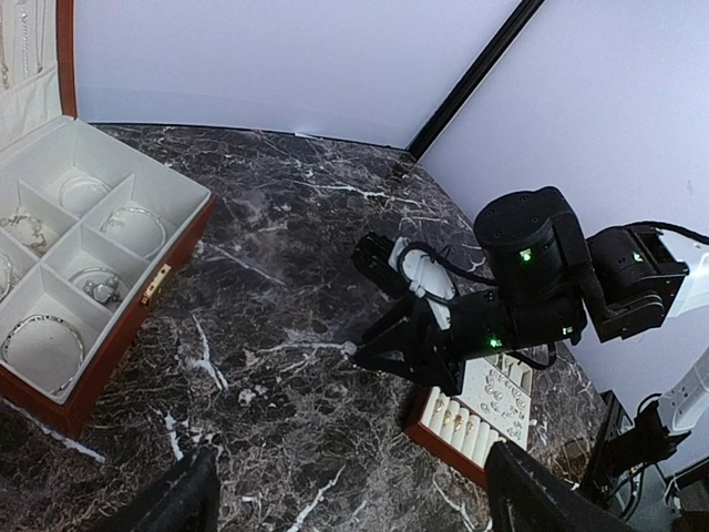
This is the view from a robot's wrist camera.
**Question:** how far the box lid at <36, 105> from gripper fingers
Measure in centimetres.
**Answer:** 37.2 centimetres

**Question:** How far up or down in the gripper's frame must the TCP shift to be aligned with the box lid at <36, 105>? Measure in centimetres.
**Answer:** 12.2 centimetres up

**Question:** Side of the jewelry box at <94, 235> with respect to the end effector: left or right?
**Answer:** left

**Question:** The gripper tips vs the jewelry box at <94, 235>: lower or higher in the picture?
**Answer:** lower

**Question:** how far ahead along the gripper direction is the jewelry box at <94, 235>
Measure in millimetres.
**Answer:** 182 millimetres

